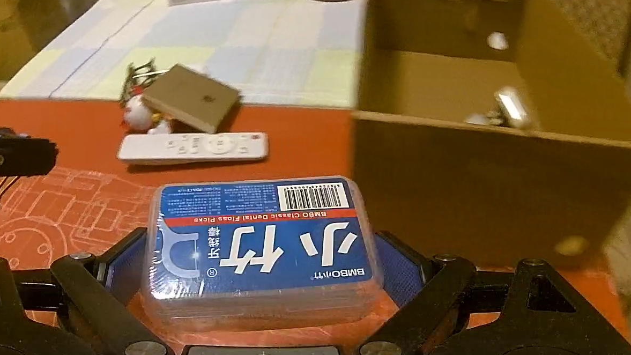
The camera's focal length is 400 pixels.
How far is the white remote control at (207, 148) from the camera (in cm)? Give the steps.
Actual span: about 15.3 cm
Edge pixels: (118, 150), (268, 148)
Apparent span = sqrt((268 - 118)^2 + (150 - 148)^2) = 150 px
Depth = focal length * actual span / apparent span = 400 * 15.3 / 150 = 40.8 cm
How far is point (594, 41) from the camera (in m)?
0.62
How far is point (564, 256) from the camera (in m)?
0.23
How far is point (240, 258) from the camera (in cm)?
11.6
